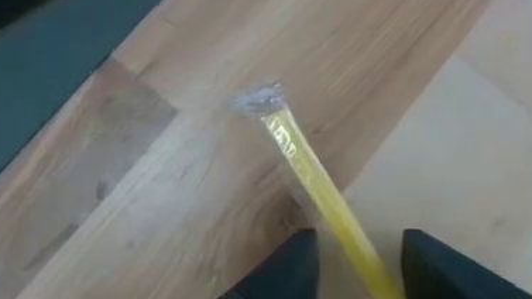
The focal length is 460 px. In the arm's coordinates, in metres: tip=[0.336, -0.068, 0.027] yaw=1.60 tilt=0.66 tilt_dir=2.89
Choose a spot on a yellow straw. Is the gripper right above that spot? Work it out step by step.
Yellow straw: pixel (332, 220)
Where the gripper would land: (362, 253)
Offset right in the image ≈ -0.010 m
Offset up in the image ≈ 0.006 m
Image right, in the arm's axes = (cos(yaw), sin(yaw)) = (cos(1.60), sin(1.60)) = (-0.029, 1.000)
Image up, in the arm's axes = (-sin(yaw), cos(yaw)) = (-1.000, -0.029)
Move = offset right × image right + offset up × image up = -0.010 × (-0.029, 1.000) + 0.006 × (-1.000, -0.029) = (-0.006, -0.010) m
Target = tip + move = (0.336, -0.068) + (-0.006, -0.010) = (0.330, -0.078) m
Length of the move = √((-0.006)² + (-0.010)²) = 0.012 m
Lined up (within 0.02 m)? 0.012 < 0.02, so yes
